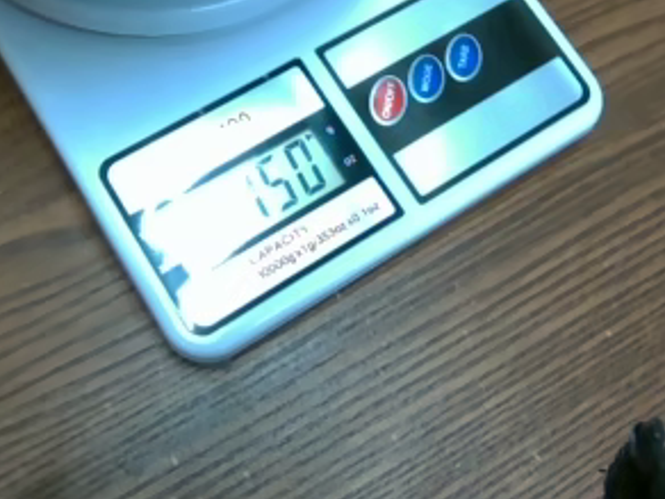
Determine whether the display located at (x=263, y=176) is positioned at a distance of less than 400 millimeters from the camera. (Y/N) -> Y
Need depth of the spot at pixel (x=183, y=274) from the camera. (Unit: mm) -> Depth: 196 millimeters.
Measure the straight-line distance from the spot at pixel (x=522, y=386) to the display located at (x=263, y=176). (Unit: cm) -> approx 9.4 centimeters
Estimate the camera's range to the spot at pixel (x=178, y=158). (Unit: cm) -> Looks like 20.3 centimeters.
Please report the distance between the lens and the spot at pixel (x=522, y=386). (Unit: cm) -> 21.5 centimeters.
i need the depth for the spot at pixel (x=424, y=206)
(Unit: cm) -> 21.3 centimeters or so.
